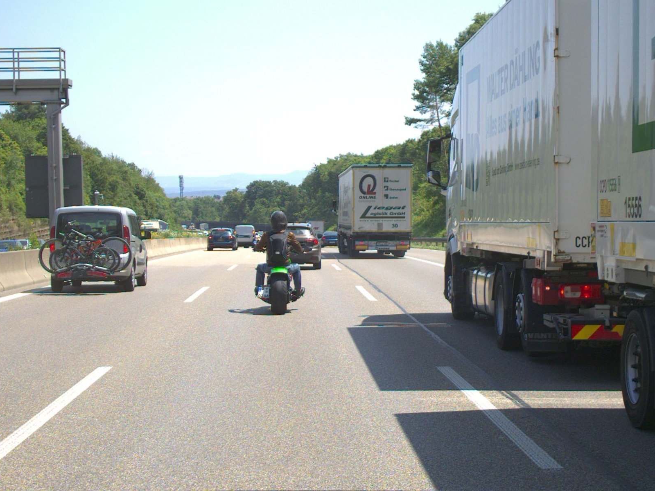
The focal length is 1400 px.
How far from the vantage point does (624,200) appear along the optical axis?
10.6 meters

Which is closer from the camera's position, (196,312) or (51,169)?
(196,312)

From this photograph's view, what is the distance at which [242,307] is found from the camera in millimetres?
23974

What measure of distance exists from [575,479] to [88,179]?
3778 centimetres

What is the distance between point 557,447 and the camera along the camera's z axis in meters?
9.55

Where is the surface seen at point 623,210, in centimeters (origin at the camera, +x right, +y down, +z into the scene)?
(223, -26, 1062)

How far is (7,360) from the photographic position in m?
15.0

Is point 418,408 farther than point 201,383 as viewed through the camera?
No

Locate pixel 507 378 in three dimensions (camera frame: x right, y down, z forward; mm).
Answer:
(1741, 1284, 13641)

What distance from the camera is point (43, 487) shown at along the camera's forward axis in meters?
7.90

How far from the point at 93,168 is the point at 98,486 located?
1479 inches

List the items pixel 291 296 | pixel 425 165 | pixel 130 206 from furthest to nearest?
pixel 425 165, pixel 130 206, pixel 291 296

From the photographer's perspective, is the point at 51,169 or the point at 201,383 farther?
the point at 51,169

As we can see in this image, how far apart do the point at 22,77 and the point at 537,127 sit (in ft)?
103

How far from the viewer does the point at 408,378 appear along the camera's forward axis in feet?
44.6

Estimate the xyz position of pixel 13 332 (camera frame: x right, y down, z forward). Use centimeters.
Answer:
(-418, 115, 1862)

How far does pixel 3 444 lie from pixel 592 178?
565 centimetres

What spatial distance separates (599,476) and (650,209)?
228 cm

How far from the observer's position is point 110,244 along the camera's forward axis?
28328 mm

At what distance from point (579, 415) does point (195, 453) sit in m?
3.40

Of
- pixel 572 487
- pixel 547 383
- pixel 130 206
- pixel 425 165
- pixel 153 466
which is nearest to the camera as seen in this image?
pixel 572 487

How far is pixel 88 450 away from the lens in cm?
920

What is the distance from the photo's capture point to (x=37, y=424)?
1040 centimetres
